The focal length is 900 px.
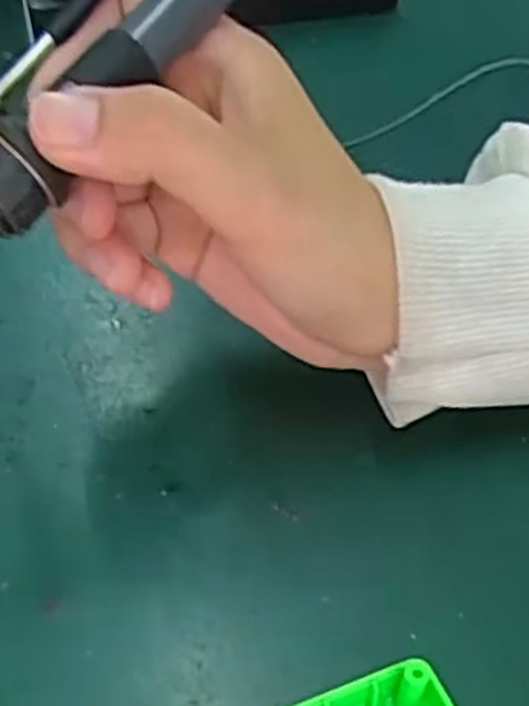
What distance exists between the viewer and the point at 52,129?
0.209 meters

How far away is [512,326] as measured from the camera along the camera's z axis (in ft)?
0.831

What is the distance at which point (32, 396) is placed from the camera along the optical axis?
0.928 ft

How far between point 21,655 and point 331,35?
31.6 centimetres

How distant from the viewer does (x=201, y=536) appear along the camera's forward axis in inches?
9.92

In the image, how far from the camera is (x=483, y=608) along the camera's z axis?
236 mm

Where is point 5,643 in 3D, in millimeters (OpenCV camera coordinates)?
(-69, 76, 227)

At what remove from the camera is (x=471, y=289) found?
24.9 cm

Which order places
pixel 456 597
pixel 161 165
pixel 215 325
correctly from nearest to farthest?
pixel 161 165 < pixel 456 597 < pixel 215 325

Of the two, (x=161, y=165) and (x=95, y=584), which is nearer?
(x=161, y=165)

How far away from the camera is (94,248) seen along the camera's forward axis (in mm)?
233

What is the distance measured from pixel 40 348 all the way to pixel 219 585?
10.1cm

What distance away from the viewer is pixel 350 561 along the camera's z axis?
0.248 metres

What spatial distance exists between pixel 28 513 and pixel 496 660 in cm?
13.7

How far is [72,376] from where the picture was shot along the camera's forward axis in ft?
0.945

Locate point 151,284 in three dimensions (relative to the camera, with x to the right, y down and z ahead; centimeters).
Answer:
(-2.9, -1.6, 23.6)

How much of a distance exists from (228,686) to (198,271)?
120 millimetres

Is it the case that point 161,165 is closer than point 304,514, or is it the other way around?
point 161,165

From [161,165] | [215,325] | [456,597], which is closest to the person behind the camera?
[161,165]

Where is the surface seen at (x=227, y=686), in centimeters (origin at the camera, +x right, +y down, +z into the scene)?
(-1.0, 8.6, 22.1)

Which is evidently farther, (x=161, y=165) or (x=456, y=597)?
(x=456, y=597)

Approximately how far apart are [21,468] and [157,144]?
0.360ft
